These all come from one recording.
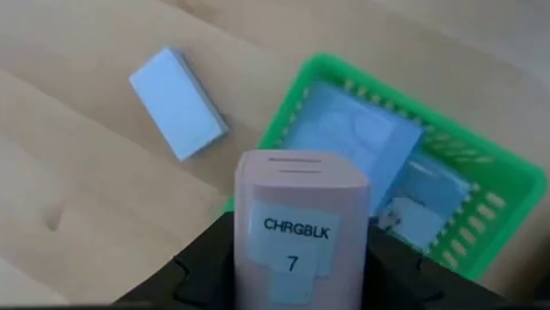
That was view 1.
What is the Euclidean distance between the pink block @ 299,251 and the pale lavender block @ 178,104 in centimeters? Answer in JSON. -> {"answer_cm": 17.6}
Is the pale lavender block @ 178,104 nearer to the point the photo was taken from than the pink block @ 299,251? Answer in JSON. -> {"answer": false}
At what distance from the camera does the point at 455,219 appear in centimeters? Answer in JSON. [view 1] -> {"answer_cm": 19.4}
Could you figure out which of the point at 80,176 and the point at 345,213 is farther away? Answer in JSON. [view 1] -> {"answer": "point at 80,176"}
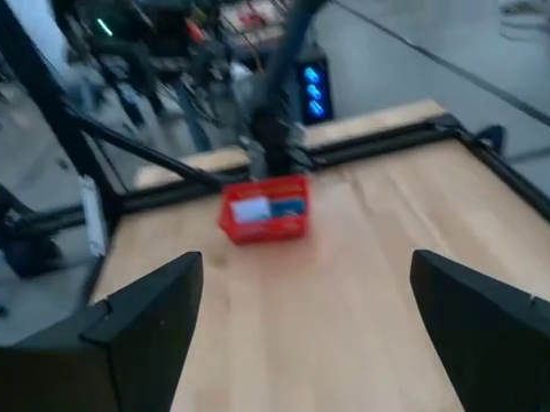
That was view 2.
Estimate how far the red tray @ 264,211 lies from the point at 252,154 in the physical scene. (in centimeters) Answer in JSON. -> {"answer_cm": 18.5}
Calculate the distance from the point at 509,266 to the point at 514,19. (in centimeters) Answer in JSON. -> {"answer_cm": 420.1}
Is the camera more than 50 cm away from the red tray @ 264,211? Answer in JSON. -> {"answer": true}
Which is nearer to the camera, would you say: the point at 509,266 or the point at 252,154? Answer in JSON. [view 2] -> {"answer": "point at 509,266"}
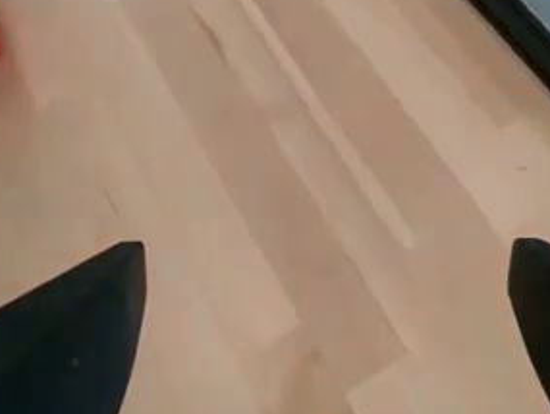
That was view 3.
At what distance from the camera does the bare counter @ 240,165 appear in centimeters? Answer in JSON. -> {"answer_cm": 44.4}
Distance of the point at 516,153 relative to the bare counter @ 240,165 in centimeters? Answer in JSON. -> {"answer_cm": 19.4}
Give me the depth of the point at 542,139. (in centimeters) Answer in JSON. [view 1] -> {"answer_cm": 20.8}
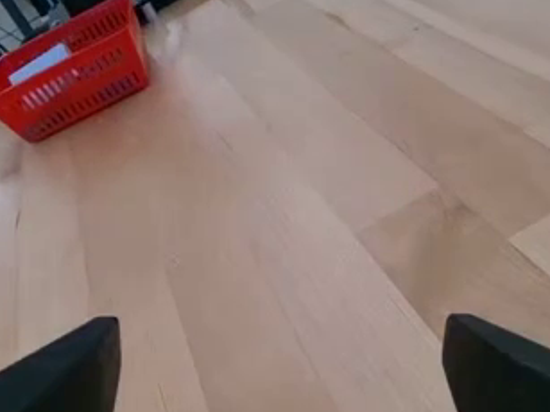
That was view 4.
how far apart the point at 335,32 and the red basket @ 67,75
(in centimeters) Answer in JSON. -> {"answer_cm": 22.5}
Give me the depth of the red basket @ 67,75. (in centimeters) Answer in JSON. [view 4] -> {"answer_cm": 48.7}
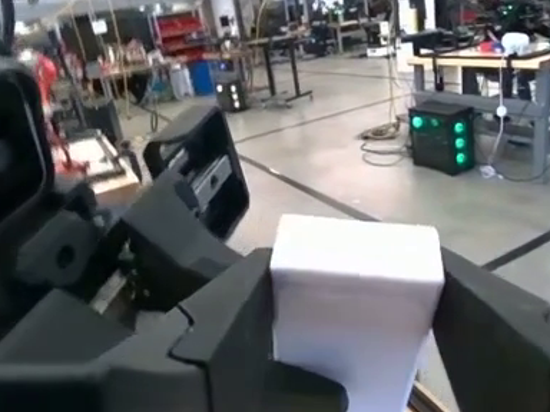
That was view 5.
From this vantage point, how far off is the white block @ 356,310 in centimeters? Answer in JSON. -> {"answer_cm": 9.6}
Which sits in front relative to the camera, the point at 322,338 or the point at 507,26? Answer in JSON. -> {"answer": "point at 322,338"}
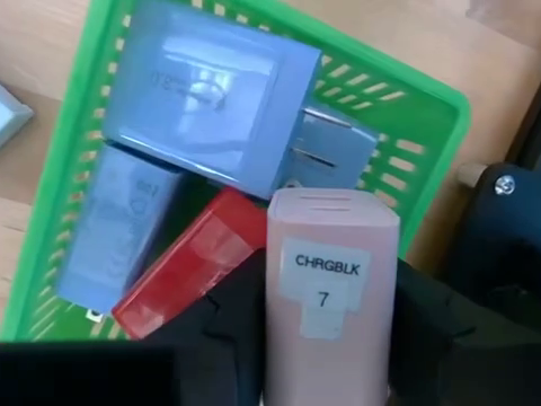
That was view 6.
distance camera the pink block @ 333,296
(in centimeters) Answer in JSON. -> {"answer_cm": 7.1}
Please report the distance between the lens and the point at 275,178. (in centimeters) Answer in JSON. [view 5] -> {"answer_cm": 410.0}
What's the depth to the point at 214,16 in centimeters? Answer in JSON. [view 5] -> {"answer_cm": 596.4}
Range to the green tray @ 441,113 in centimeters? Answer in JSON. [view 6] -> {"answer_cm": 11.4}
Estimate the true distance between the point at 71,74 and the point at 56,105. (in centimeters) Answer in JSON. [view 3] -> {"answer_cm": 2.9}
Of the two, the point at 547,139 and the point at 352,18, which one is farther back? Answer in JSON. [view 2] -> {"answer": "point at 352,18"}
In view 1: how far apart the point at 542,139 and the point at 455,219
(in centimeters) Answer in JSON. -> {"answer_cm": 6.8}
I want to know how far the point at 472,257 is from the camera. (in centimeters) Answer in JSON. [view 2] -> {"answer_cm": 51.6}
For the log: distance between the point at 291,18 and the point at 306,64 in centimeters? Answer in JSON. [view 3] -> {"answer_cm": 4.6}
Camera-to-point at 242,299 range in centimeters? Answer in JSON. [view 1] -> {"answer_cm": 7.2}
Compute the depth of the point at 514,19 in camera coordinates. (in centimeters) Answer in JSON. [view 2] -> {"answer_cm": 361.6}
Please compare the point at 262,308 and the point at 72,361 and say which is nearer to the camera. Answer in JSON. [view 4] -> {"answer": "point at 72,361"}
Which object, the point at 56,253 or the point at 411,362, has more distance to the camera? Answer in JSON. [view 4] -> {"answer": "point at 56,253"}
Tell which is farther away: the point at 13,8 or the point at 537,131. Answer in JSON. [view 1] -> {"answer": "point at 13,8"}
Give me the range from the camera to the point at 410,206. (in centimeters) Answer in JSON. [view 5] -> {"answer_cm": 312.9}
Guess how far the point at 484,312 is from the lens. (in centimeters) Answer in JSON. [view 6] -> {"answer_cm": 6.4}
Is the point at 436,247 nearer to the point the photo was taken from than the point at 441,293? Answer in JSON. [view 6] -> {"answer": false}
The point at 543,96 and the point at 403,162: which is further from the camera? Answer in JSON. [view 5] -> {"answer": "point at 403,162"}
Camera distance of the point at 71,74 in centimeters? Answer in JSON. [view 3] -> {"answer_cm": 47.9}
